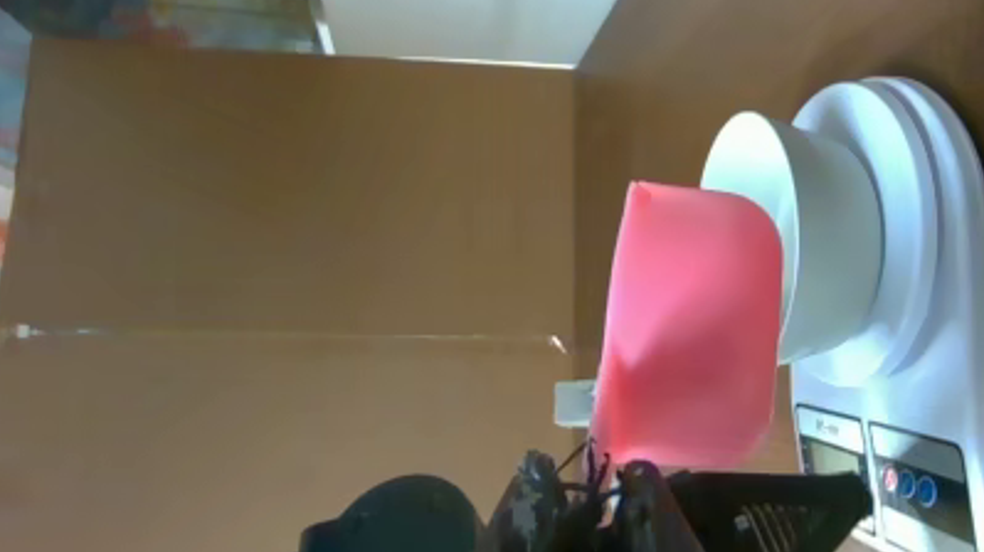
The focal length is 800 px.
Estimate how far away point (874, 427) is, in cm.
37.0
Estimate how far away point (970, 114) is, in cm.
34.5
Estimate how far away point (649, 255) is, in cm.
11.2
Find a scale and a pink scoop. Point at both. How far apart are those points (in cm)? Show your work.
Scale: pixel (893, 393), depth ≈ 35.2 cm
Pink scoop: pixel (686, 383), depth ≈ 10.6 cm
Gap across the image ≈ 13.1 cm
Depth gap = 35.2 − 10.6 = 24.6 cm
Distance = √(gap across the image² + depth gap²) = √(13.1² + 24.6²) = 27.9 cm
